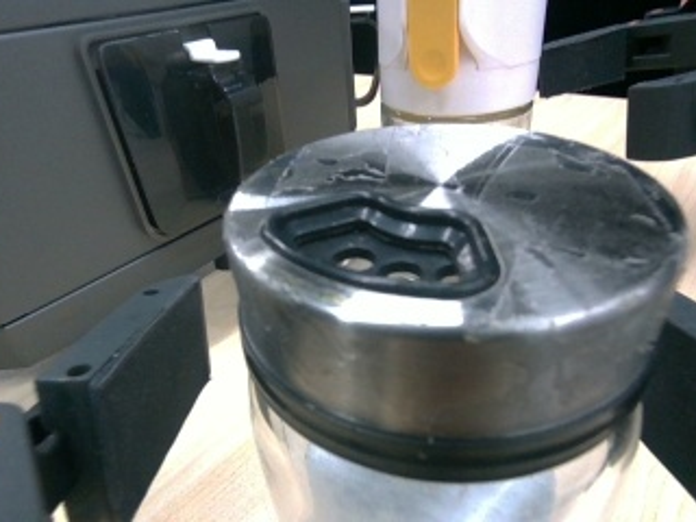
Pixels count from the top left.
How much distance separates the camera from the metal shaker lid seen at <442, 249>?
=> 6.0 cm.
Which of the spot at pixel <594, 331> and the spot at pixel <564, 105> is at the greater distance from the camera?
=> The spot at pixel <564, 105>.
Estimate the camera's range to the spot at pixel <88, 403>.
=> 6.2 cm.
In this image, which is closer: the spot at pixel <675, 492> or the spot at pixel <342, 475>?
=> The spot at pixel <342, 475>.
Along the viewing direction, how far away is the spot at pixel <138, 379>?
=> 7.1 cm.
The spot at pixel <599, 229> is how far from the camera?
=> 6.0 cm.
